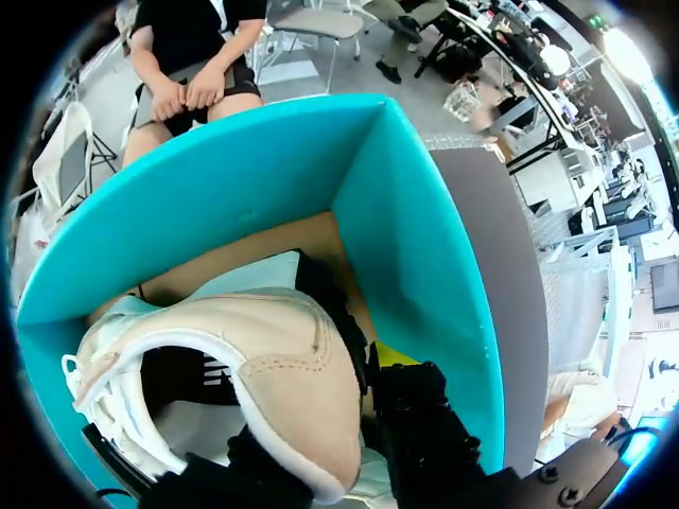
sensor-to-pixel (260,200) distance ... 0.12 meters
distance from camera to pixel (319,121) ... 0.07 meters
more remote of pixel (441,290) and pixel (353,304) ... pixel (353,304)
